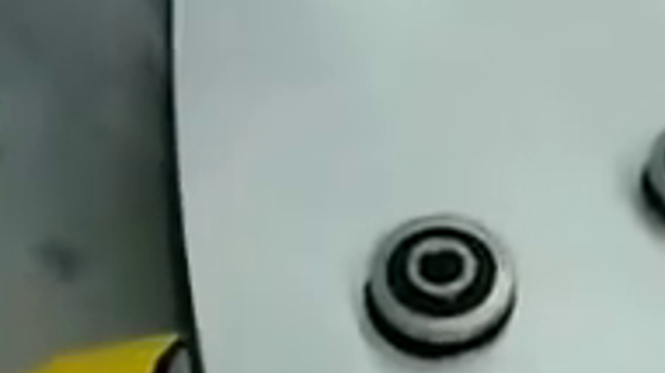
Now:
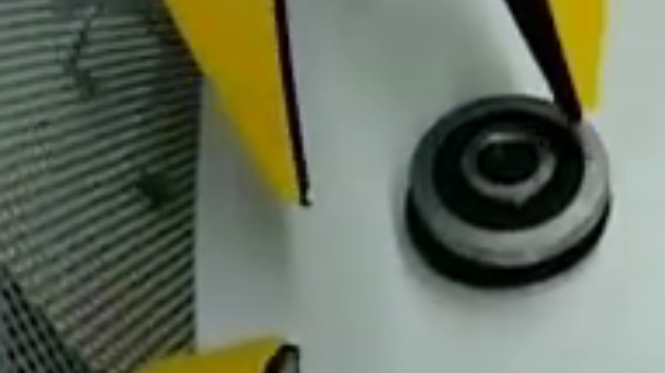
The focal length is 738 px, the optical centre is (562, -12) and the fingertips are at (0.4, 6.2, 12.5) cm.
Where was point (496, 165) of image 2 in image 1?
[432, 269]
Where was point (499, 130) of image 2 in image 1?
[434, 242]
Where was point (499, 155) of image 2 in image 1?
[435, 261]
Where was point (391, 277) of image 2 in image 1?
[353, 352]
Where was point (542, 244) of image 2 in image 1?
[468, 326]
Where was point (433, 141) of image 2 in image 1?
[386, 247]
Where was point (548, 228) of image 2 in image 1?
[472, 314]
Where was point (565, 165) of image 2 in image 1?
[483, 267]
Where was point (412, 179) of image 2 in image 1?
[369, 280]
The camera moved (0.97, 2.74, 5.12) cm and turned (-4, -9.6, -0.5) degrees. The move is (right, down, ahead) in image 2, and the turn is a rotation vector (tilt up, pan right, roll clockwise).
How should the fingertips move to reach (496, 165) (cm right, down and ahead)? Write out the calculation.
Same point in image 1: (432, 269)
Lens distortion: too large to triangulate
Estimated depth ~ 14.9 cm
Right of the camera = (x - centre x) * depth / focal length = (496 - 562) * 14.9 / 738 = -1.3 cm
Down from the camera = (y - centre y) * depth / focal length = (165 - (-12)) * 14.9 / 738 = 3.6 cm
Offset = (right, down, depth) - fingertips = (-1.3, 3.6, 14.9) - (0.4, 6.2, 12.5) = (-1.7, -2.6, 2.4) cm
Between the fingers? no
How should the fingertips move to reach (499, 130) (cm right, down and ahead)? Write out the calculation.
Same point in image 1: (434, 242)
Lens distortion: too large to triangulate
Estimated depth ~ 15.6 cm
Right of the camera = (x - centre x) * depth / focal length = (499 - 562) * 15.6 / 738 = -1.3 cm
Down from the camera = (y - centre y) * depth / focal length = (130 - (-12)) * 15.6 / 738 = 3.0 cm
Offset = (right, down, depth) - fingertips = (-1.3, 3.0, 15.6) - (0.4, 6.2, 12.5) = (-1.7, -3.2, 3.1) cm
Between the fingers? no
